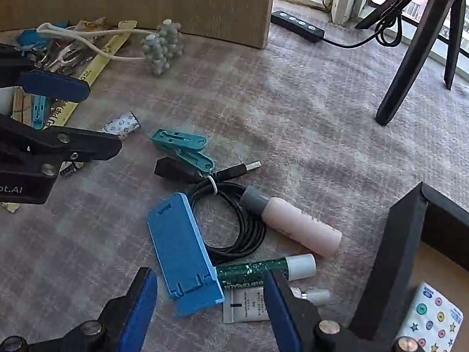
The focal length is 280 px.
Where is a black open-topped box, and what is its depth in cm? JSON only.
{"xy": [431, 242], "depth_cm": 16.4}
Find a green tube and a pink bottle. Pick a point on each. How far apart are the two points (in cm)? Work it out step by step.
Green tube: at (295, 266), depth ~ 16.4 cm
Pink bottle: at (275, 211), depth ~ 17.4 cm
Gap across the image ~ 3.6 cm
Depth gap = 17.4 - 16.4 = 1.0 cm
Straight-line distance = sqrt(gap across the image**2 + depth gap**2) = sqrt(3.6**2 + 1.0**2) = 3.7 cm
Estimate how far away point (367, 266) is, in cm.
17.2
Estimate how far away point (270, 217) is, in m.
0.17
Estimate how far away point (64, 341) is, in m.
0.07
